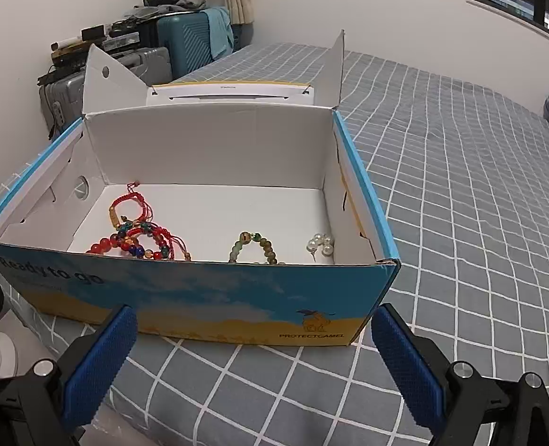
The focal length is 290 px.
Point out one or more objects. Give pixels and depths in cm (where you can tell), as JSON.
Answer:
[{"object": "open cardboard box", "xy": [202, 302], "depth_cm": 18.7}, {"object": "green bead bracelet", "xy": [254, 247]}, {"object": "grey checked bed", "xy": [486, 212], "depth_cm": 39.3}]

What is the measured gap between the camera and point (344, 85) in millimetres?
869

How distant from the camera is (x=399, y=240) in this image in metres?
0.33

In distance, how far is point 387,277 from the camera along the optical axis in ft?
0.55

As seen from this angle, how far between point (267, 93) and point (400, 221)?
0.36 meters

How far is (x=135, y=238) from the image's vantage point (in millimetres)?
303

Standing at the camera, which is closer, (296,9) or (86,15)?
(86,15)

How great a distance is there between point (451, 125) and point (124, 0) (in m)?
1.27

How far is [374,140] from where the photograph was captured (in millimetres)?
564

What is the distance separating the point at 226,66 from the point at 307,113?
0.82 meters

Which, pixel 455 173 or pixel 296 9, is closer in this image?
pixel 455 173

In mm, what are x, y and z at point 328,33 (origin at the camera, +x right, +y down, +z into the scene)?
(252, -838, 1079)

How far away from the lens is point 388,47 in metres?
1.01

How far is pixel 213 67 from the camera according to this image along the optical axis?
97.1cm

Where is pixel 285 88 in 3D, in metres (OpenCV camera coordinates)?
(0.025, -0.267, 0.538)

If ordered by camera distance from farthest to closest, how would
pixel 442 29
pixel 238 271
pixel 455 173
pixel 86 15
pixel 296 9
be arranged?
pixel 296 9 → pixel 442 29 → pixel 86 15 → pixel 455 173 → pixel 238 271

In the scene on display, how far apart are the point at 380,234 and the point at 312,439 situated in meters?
0.16

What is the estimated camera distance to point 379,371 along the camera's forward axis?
21.7 centimetres
